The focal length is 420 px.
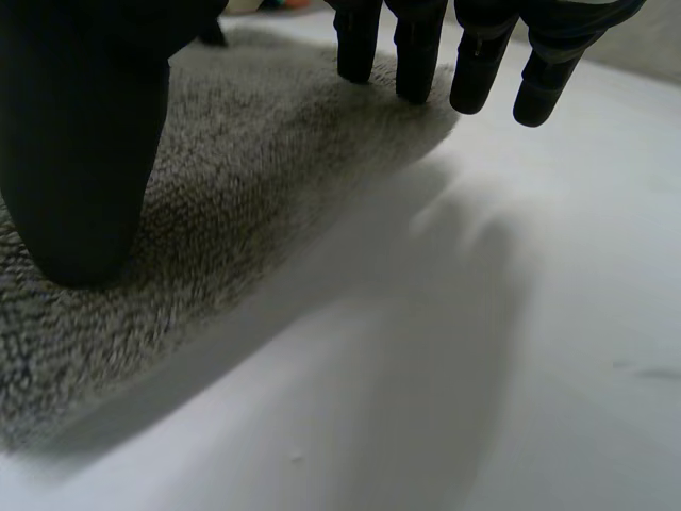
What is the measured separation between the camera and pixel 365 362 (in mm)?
140

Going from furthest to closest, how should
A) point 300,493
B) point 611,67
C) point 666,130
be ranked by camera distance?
point 611,67, point 666,130, point 300,493

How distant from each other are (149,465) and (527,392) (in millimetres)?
115

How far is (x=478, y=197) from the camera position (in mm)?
225

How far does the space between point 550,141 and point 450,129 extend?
3.01 inches

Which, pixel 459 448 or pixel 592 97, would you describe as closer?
pixel 459 448

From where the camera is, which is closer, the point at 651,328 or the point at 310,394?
the point at 310,394

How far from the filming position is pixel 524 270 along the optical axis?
0.597 ft

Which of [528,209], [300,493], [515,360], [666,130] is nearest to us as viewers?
[300,493]

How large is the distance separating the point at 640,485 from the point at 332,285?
11.1cm

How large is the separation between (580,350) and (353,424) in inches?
3.49

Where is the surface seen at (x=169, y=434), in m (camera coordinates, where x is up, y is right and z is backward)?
(-0.051, -0.047, -0.117)

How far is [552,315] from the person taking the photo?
0.163 metres

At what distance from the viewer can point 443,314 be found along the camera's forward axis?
15.8cm

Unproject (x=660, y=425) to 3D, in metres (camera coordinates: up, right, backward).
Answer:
(-0.054, 0.102, -0.130)

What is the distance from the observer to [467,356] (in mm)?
145

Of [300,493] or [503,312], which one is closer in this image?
[300,493]

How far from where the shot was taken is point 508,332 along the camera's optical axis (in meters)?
0.154

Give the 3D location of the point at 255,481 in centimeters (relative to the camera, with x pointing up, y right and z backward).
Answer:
(-6.1, -2.1, -11.0)

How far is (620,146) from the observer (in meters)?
0.307

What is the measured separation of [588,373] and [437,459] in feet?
0.216

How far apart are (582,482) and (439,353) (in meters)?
0.053

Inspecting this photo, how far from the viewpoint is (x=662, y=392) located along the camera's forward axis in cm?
14.0
